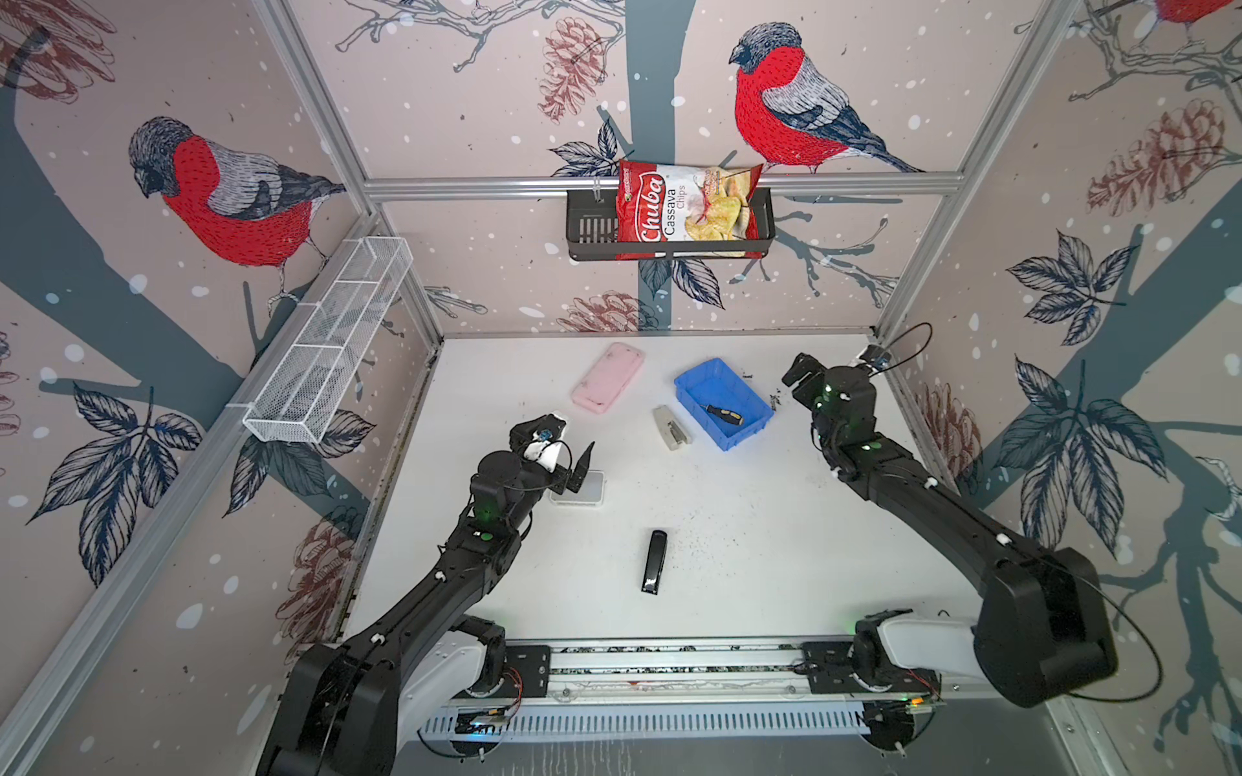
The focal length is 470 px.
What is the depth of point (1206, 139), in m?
0.54
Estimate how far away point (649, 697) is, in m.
0.73
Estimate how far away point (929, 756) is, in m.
0.69
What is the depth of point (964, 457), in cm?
98.0
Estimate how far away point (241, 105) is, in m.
0.69
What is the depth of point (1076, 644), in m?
0.42
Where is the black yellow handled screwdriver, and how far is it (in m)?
(733, 417), 1.036 m
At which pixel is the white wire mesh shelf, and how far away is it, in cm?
(305, 389), 72.5 cm
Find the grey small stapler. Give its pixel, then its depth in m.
(673, 435), 1.002 m
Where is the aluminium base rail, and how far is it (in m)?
(771, 670), 0.757 m
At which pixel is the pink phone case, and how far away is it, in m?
(597, 389), 1.099 m
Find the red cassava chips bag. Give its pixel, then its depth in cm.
(658, 202), 89.1 cm
